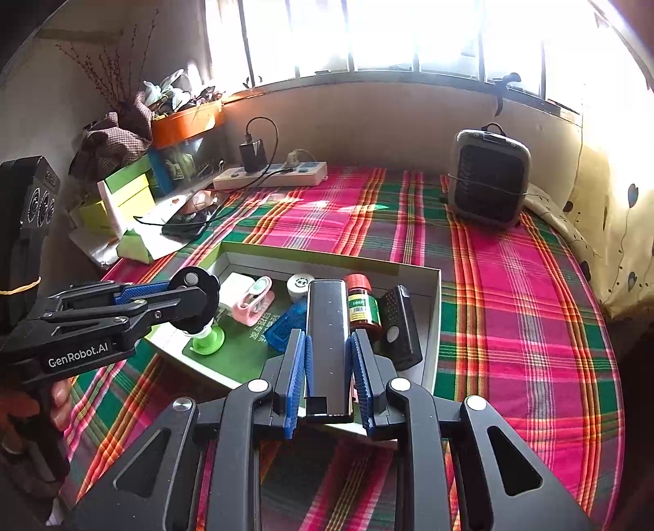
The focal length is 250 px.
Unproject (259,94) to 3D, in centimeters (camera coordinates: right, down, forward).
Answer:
(-17.4, -47.6, 52.3)

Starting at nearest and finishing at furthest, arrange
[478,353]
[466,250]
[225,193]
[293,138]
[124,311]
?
1. [124,311]
2. [478,353]
3. [466,250]
4. [225,193]
5. [293,138]

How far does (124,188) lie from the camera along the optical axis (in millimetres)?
434

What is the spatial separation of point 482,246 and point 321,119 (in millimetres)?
452

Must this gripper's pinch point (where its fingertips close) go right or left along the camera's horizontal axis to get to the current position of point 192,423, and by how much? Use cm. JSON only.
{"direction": "left", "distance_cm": 4.1}

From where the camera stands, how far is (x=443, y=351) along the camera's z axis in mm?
185

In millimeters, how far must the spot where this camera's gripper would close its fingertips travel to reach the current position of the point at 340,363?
22

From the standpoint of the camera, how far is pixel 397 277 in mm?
224

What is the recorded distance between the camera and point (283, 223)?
353 mm

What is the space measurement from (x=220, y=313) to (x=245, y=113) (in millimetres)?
596

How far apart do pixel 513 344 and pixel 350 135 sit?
1.692 feet

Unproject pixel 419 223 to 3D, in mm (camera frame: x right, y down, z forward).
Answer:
(131, -70, 326)

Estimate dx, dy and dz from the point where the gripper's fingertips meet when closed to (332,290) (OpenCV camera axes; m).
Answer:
(0.003, -0.028, 0.008)

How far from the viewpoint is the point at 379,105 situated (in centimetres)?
43.7

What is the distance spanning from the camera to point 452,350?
0.607ft

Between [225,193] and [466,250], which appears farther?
[225,193]

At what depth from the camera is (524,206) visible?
1.159 ft

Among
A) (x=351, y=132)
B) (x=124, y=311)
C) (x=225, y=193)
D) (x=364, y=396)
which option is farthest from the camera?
(x=351, y=132)

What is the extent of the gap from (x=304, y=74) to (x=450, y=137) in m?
0.37

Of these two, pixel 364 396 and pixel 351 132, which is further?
pixel 351 132

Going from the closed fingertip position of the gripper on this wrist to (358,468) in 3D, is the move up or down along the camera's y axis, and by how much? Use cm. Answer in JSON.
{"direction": "down", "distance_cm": 9.2}

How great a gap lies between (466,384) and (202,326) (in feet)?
0.67

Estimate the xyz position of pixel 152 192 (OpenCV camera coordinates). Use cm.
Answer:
(-47.5, -22.3, 54.4)

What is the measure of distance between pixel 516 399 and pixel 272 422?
0.19 metres

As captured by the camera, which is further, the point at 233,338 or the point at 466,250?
the point at 466,250

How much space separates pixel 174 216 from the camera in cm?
37.5

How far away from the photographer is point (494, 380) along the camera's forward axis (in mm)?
156
